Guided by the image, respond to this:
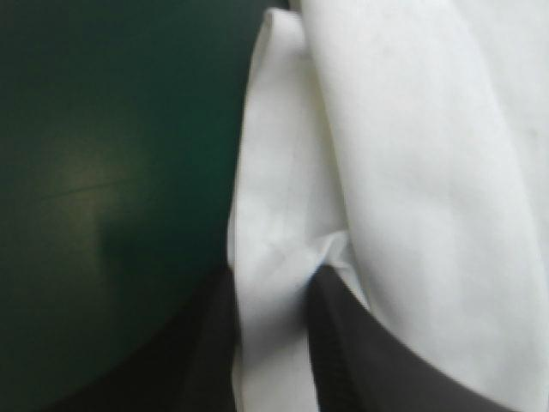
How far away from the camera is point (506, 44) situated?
0.407ft

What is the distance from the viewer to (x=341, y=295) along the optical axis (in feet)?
0.319

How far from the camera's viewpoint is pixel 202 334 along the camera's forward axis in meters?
0.081

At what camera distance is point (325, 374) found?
0.093 m

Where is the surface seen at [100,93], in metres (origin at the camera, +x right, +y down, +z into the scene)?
(-0.046, -0.025, 0.115)

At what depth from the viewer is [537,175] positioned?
12.8cm

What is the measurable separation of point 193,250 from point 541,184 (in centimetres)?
10.5

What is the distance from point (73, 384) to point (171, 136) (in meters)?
0.082

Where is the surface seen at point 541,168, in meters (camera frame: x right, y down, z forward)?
(0.081, -0.005, 0.128)

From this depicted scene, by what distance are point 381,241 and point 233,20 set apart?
7.3cm

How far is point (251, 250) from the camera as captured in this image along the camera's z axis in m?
0.124

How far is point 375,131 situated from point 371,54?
2.1 cm

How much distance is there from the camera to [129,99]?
0.379 ft

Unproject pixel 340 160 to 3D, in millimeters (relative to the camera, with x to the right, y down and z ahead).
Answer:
(20, -7, 121)

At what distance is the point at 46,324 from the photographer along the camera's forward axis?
4.98 inches

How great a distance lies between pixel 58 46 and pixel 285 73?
0.061m

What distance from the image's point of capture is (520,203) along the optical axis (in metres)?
0.127

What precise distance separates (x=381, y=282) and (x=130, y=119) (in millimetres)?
85
